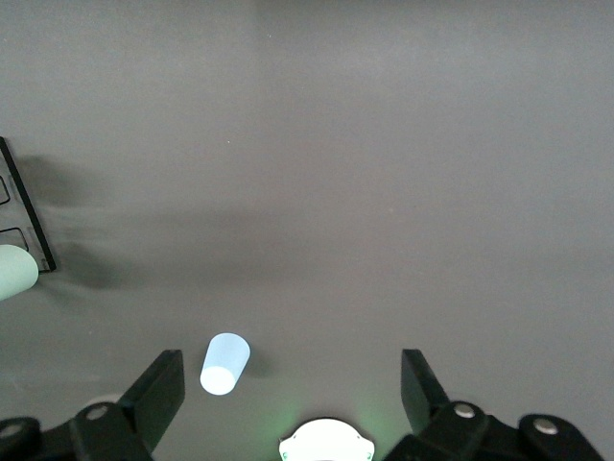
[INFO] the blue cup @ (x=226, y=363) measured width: 7.0 centimeters
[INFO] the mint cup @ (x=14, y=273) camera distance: 51.8 centimeters
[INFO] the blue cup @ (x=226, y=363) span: 10.5 centimeters
